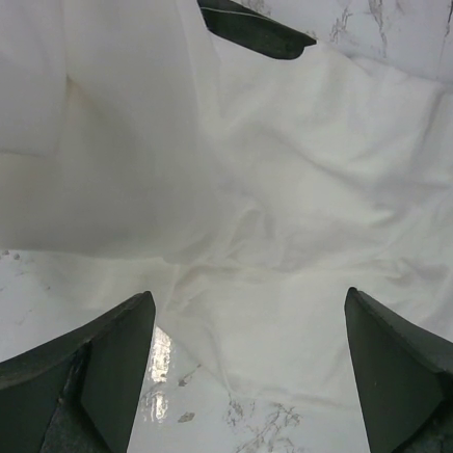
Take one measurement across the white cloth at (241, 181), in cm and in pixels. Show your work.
Actual size ≈ 19.4 cm
Opposite edges: (207, 366), (265, 58)
Size in pixels = √((265 − 207)² + (366 − 58)²) = 313 px
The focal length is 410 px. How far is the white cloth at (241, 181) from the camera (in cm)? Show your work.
Depth = focal length × actual size / size in pixels = 410 × 19.4 / 313 = 25.4 cm
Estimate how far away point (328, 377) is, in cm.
31.0
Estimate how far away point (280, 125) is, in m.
0.255
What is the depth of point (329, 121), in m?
0.271
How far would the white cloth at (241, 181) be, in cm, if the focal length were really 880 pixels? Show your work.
Depth = focal length × actual size / size in pixels = 880 × 19.4 / 313 = 54.5 cm
